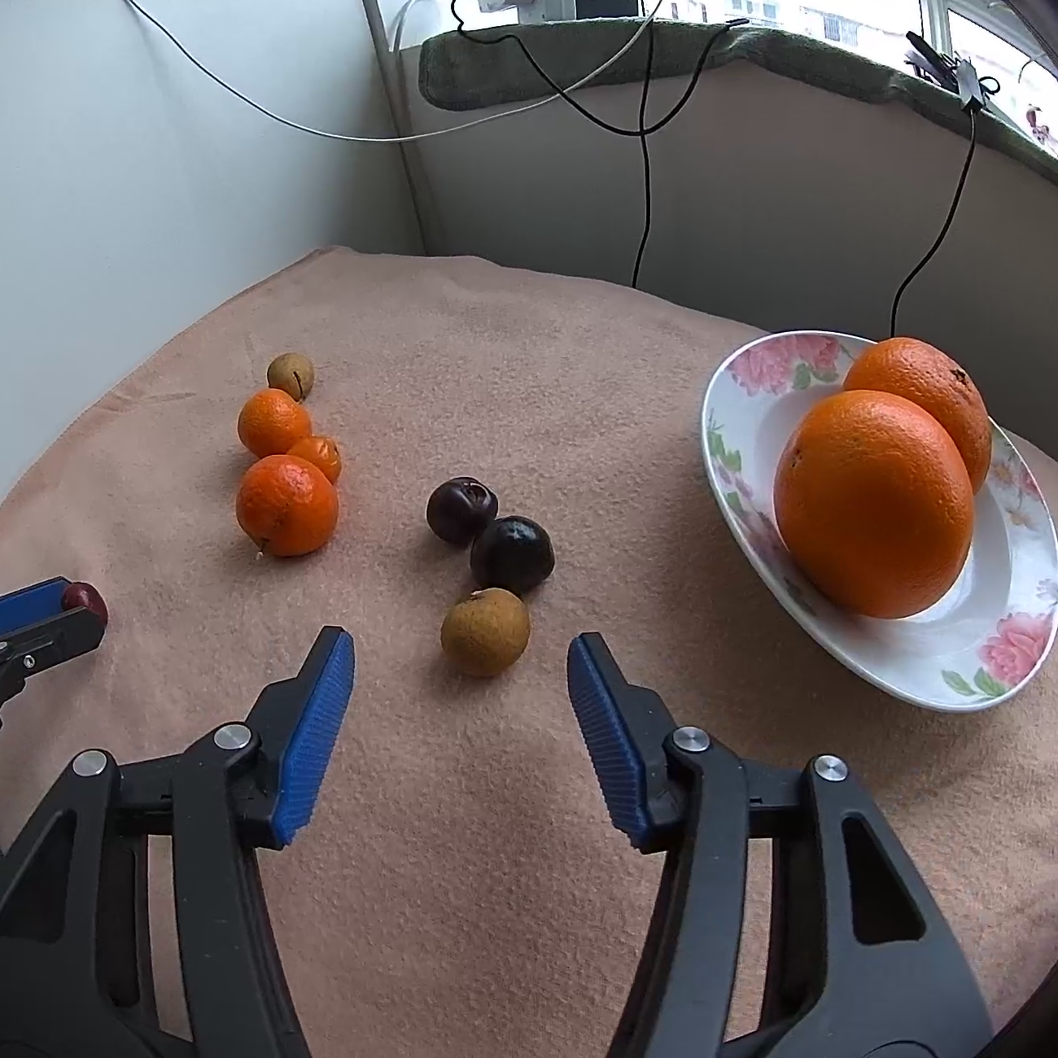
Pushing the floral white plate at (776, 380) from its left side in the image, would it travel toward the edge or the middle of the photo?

the edge

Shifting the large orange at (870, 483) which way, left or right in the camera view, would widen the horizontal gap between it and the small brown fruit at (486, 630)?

right

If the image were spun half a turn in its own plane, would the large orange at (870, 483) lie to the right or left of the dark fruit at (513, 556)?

left

